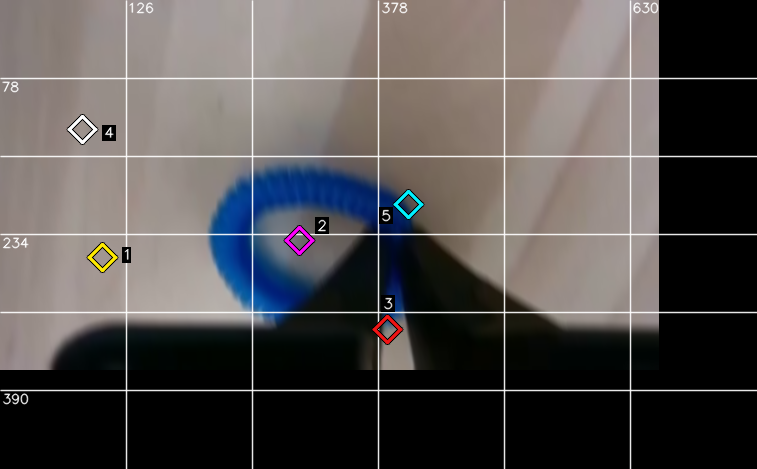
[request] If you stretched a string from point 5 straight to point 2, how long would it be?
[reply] 33 millimeters
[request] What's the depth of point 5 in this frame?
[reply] 106 millimeters
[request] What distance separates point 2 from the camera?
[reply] 113 millimeters
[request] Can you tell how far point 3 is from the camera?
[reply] 119 millimeters
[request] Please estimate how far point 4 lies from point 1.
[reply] 38 millimeters
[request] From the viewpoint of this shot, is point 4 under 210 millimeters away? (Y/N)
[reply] Y
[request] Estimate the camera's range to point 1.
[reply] 122 millimeters
